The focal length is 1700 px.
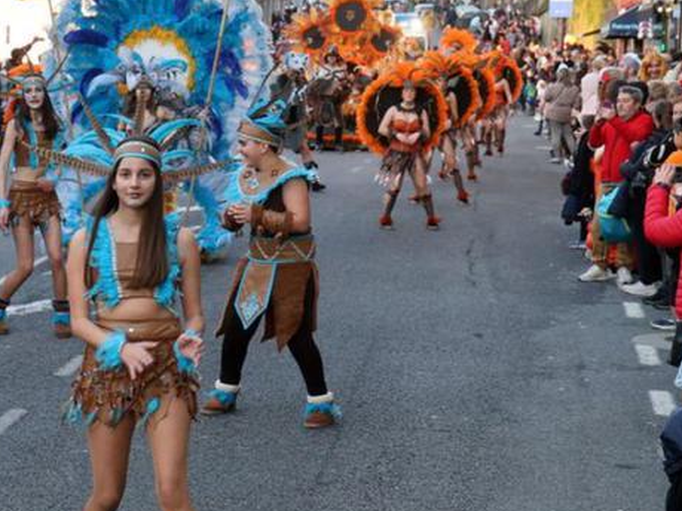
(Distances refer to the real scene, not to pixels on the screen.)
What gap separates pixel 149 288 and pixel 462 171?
837 inches

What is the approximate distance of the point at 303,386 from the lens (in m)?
10.1

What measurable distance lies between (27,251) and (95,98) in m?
1.17

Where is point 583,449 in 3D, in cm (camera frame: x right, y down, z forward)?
(123, 99, 877)

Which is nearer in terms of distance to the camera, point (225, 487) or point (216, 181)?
point (225, 487)

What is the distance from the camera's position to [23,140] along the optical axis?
38.5 feet

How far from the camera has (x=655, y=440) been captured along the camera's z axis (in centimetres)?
904

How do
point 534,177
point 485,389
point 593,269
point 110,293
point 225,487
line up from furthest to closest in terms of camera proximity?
point 534,177 > point 593,269 > point 485,389 > point 225,487 > point 110,293

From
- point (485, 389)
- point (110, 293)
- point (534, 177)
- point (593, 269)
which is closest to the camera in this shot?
point (110, 293)

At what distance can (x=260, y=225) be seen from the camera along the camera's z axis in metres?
8.85

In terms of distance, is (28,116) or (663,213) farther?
(28,116)

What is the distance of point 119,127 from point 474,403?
3040 mm

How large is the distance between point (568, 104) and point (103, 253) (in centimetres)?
2144

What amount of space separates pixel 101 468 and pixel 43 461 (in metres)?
2.42

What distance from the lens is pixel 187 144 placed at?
989 cm

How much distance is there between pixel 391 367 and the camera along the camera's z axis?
10758 mm

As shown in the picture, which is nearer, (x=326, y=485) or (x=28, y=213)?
(x=326, y=485)

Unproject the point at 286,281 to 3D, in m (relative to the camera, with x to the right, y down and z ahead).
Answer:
(-0.29, 0.14, 9.01)

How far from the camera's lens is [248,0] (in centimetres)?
1131

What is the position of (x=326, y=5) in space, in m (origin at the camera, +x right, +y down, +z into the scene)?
(-0.27, -4.51, 30.54)

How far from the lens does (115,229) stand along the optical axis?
587 centimetres

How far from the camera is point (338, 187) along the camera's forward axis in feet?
77.5

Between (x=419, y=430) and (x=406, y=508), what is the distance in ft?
5.11
